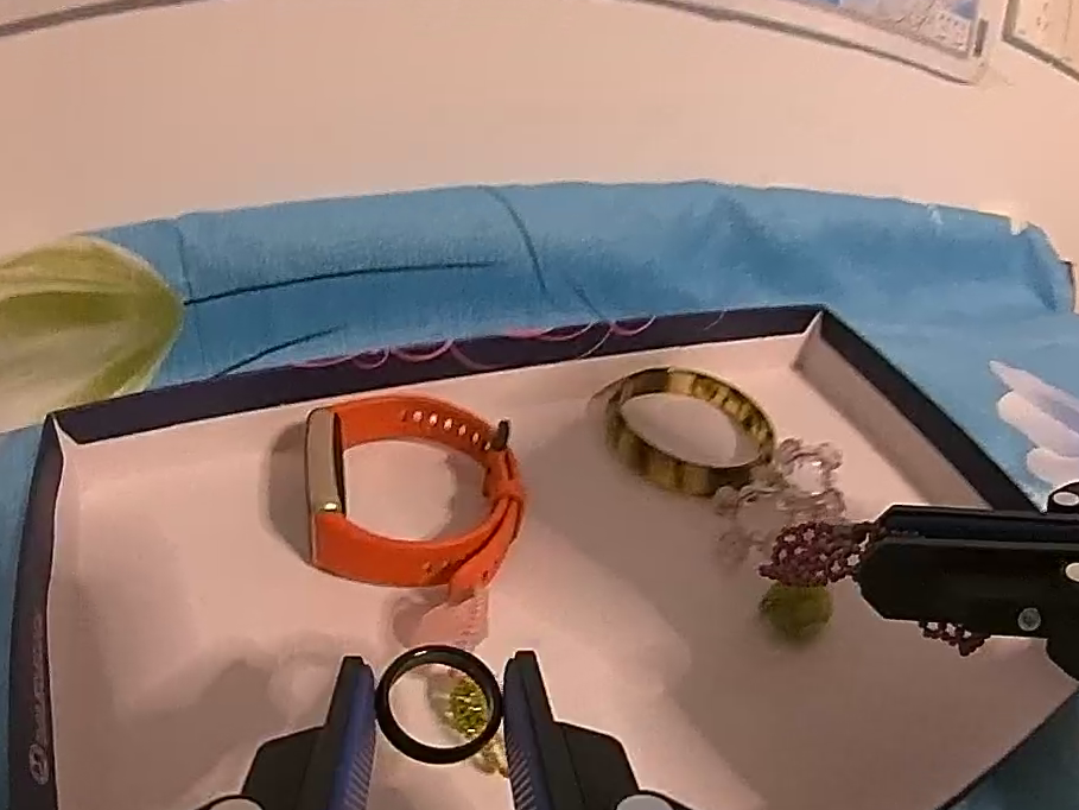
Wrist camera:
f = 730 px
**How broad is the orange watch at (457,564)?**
about 5.8 centimeters

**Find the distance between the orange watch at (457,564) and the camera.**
about 18.5 centimeters

